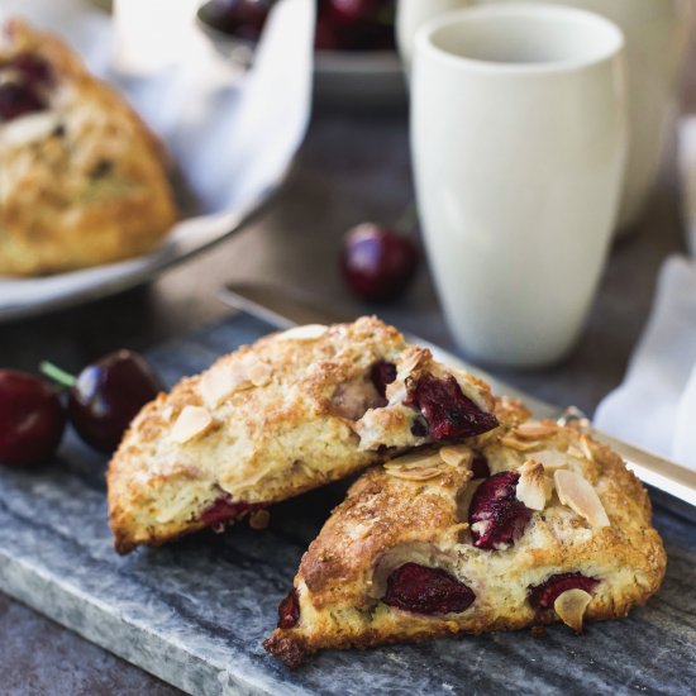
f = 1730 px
The fresh cherry seen at 106,396 is how far from the camera? Answer in cm. No need to be exact. Leave out the unit. 50
How far from the camera would you say the toasted almond slice seen at 580,497 is? Answer in cm. No need to be exact. Leave out the unit. 43
What's the camera-distance offset of point 1,120 beyond point 459,522? Answer in cm. No need to be exact. Leave out the unit. 19
Which is farther away in this picture, point 620,243 or the baked scone seen at 477,543? point 620,243
